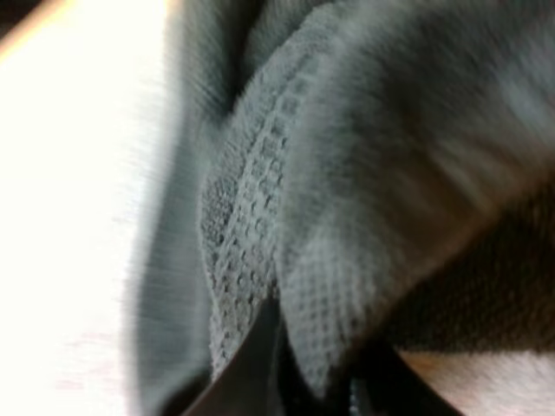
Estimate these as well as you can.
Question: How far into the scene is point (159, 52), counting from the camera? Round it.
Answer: By my estimate, point (159, 52) is 28 cm from the camera.

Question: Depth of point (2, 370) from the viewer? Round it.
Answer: Relative to the camera, point (2, 370) sits at a depth of 34 cm.

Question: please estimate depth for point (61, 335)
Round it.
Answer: By my estimate, point (61, 335) is 31 cm from the camera.

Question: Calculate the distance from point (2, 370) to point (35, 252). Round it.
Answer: From point (2, 370) to point (35, 252) it is 8 cm.

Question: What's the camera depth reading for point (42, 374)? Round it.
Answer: Measured from the camera, point (42, 374) is 32 cm away.

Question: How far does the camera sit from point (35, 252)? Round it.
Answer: Measured from the camera, point (35, 252) is 33 cm away.

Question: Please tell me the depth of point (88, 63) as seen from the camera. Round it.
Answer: In this image, the depth of point (88, 63) is roughly 31 cm.

